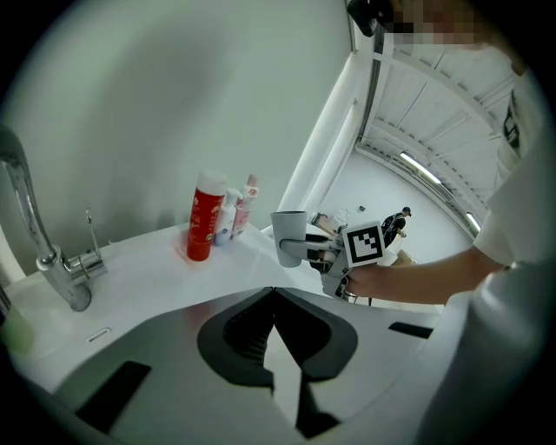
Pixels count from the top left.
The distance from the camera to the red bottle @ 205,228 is 25 centimeters.
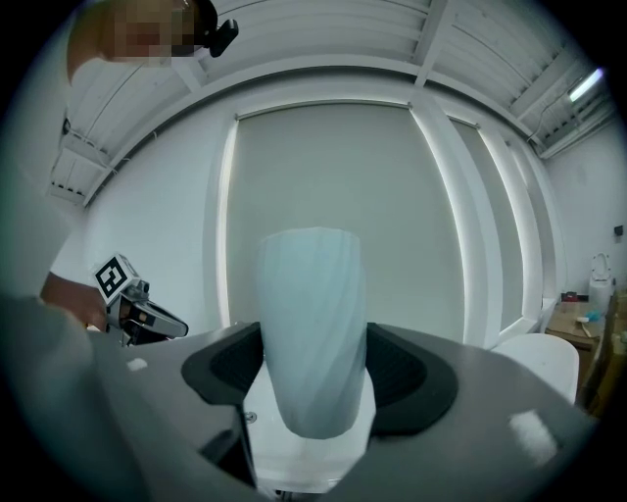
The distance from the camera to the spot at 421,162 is 83 centimeters.
